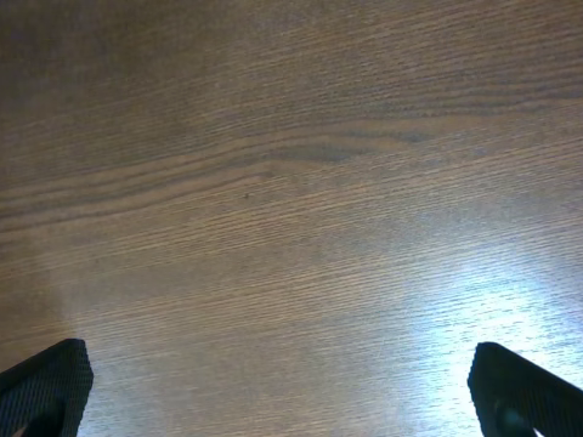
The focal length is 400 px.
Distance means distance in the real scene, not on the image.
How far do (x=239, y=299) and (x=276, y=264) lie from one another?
0.115 feet

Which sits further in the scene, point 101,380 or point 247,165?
point 101,380

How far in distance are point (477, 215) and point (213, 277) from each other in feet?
0.58

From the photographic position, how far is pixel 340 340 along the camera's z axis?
26.9 centimetres

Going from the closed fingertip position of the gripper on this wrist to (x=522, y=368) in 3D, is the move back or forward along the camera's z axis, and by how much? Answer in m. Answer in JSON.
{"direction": "back", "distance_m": 0.017}

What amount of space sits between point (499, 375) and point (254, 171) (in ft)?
0.63

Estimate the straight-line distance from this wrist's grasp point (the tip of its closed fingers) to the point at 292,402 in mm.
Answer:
205

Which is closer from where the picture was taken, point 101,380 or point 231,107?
point 231,107

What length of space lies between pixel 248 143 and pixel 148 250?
0.10 m

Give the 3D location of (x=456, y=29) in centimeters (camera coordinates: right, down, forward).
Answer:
(9.9, -11.3, 23.7)

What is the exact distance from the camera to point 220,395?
27.7 cm

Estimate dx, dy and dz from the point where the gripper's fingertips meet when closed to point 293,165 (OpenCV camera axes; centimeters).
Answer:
(0.4, -6.8, 15.6)

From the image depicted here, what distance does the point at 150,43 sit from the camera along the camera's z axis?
9.51 inches

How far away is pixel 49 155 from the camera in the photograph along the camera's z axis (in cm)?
25.3

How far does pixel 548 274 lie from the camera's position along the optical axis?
25.9cm

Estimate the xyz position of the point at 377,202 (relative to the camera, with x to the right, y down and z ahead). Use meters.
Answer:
(0.054, -0.010, 0.254)

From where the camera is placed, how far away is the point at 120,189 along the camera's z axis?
0.26 m

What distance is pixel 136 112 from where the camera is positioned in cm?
24.8

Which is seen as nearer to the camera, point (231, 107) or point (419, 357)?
point (231, 107)

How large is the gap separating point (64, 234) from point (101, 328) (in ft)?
0.23

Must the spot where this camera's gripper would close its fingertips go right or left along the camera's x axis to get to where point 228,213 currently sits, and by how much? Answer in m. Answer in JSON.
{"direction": "left", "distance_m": 0.038}

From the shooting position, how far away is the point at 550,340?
0.872 ft

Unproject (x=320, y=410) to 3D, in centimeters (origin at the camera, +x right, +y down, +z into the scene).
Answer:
(2.0, 13.5, 27.7)

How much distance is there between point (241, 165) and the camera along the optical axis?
0.826ft

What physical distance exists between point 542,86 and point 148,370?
1.040 ft
